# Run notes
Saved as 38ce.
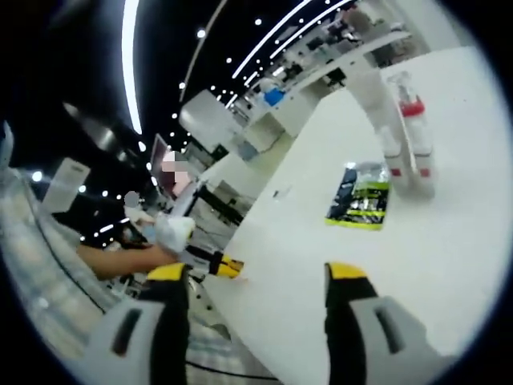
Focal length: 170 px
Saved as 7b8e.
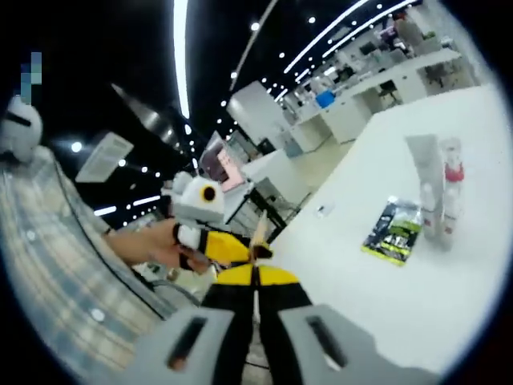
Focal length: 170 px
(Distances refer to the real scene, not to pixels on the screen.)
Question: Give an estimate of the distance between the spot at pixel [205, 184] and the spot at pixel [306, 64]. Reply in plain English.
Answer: About 651.4 centimetres apart.

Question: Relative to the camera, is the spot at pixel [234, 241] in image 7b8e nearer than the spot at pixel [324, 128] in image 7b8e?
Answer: yes

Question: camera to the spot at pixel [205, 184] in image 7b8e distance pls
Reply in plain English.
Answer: I'd say 24.8 centimetres.

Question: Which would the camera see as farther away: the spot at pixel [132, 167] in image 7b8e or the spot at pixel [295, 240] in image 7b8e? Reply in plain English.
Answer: It's the spot at pixel [132, 167] in image 7b8e.

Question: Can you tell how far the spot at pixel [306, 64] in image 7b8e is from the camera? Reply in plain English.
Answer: Roughly 456.6 centimetres.

